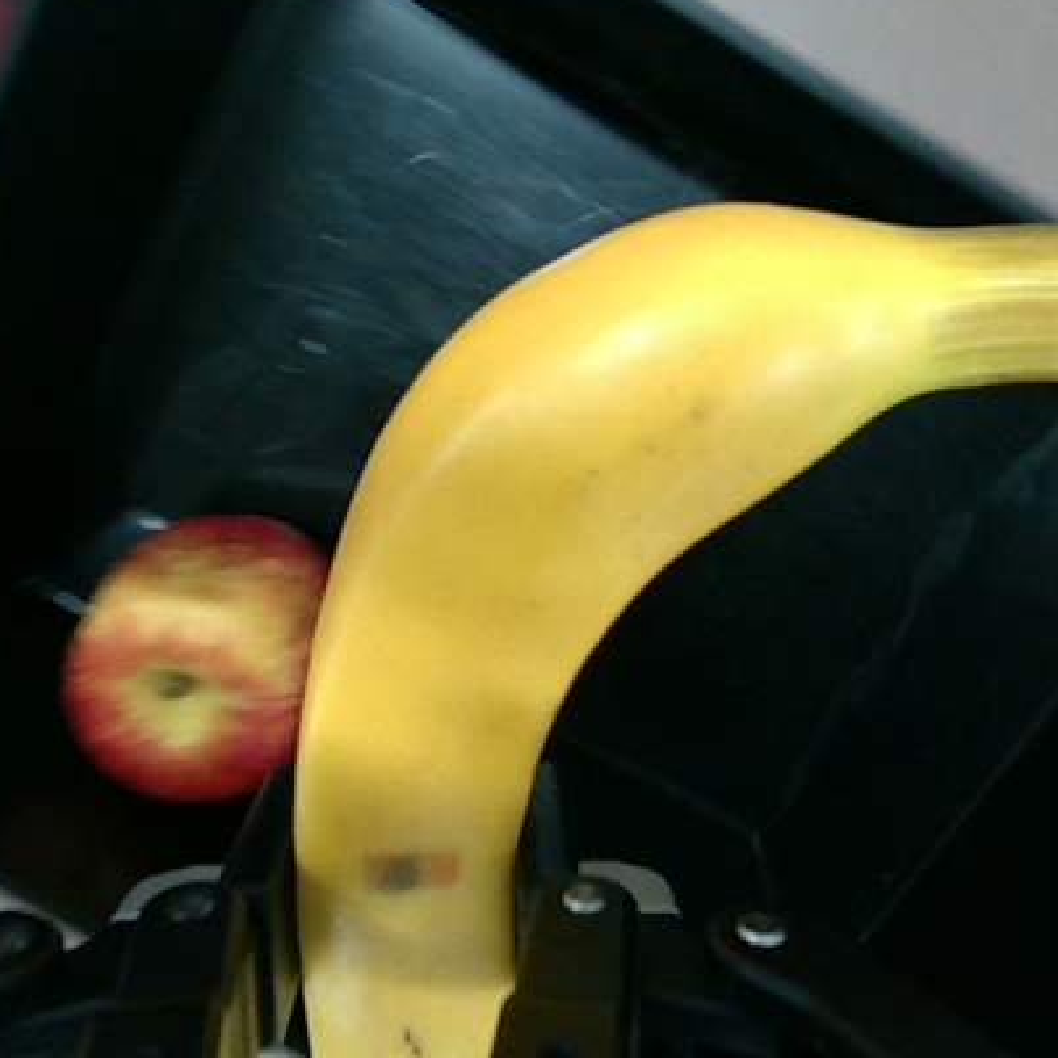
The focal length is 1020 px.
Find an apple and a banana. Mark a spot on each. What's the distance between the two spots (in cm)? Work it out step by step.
Apple: pixel (190, 644), depth ≈ 25.7 cm
Banana: pixel (678, 363), depth ≈ 10.8 cm
Offset in the image plane ≈ 11.2 cm
Depth offset = 25.7 - 10.8 = 14.9 cm
Distance = √(offset in the image plane² + depth offset²) = √(11.2² + 14.9²) = 18.6 cm
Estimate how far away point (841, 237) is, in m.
0.11
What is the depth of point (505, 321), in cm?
11.4
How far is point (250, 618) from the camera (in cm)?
25.9
